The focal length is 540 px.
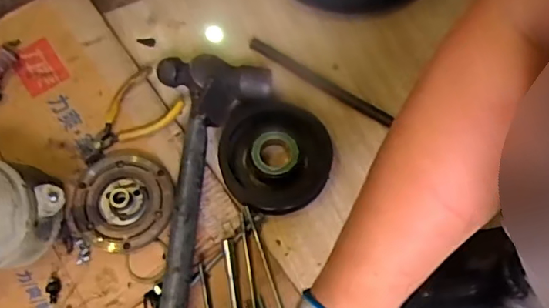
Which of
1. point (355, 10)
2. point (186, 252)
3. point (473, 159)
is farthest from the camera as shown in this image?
point (355, 10)

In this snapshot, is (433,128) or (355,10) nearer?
(433,128)

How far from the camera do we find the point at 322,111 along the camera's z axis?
585 mm

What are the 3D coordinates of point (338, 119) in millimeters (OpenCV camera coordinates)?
(69, -37, 579)

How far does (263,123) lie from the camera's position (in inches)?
22.59

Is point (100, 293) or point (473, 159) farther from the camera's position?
point (100, 293)

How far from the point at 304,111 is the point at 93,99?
0.749 ft

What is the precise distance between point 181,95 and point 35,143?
0.158 meters

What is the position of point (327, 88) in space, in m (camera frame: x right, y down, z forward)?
(0.059, -0.074, 0.600)

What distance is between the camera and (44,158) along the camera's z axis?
55.4 cm

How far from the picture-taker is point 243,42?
0.612 meters

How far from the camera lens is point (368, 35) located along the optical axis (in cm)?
63.4

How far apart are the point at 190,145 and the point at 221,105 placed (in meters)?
0.074

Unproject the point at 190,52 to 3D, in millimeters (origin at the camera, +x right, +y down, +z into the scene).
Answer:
(-95, -114, 607)

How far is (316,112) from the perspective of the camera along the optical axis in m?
0.584

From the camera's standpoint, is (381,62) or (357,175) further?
(381,62)

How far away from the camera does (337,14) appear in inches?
24.47

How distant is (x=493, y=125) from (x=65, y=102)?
442 mm

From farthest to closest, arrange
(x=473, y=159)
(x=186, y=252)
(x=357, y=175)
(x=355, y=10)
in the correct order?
(x=355, y=10) > (x=357, y=175) > (x=186, y=252) > (x=473, y=159)

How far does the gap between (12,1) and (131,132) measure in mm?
235

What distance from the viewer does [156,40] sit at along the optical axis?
614 mm

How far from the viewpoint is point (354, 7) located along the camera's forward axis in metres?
0.614

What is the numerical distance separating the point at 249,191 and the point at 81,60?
0.237 m
